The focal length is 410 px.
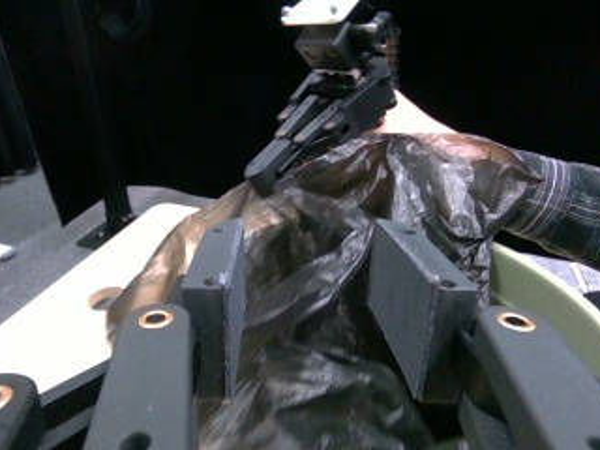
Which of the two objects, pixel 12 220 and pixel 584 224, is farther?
pixel 12 220

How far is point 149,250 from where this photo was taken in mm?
593

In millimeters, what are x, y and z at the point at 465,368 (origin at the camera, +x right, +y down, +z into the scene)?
(29, 25, 73)

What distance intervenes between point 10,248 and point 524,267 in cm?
196.8

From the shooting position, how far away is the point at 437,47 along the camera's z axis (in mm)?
998

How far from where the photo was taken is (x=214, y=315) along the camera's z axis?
0.242 ft

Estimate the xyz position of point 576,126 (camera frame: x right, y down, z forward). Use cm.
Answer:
(64.9, -23.2, 99.6)

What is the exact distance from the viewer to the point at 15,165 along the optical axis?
238.1cm

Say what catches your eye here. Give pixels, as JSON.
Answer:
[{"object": "bin bag", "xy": [400, 188]}]

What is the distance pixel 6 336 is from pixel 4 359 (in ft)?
0.120

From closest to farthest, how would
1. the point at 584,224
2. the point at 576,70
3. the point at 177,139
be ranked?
the point at 584,224
the point at 576,70
the point at 177,139

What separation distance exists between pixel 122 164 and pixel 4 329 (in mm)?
1387

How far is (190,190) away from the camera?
1709 millimetres

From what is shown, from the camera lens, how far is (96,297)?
50.0 centimetres

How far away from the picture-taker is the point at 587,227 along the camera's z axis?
34.0 cm

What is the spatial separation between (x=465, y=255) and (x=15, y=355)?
456 millimetres

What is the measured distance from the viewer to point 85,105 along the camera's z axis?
4.883 ft

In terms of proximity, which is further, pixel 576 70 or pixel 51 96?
pixel 51 96
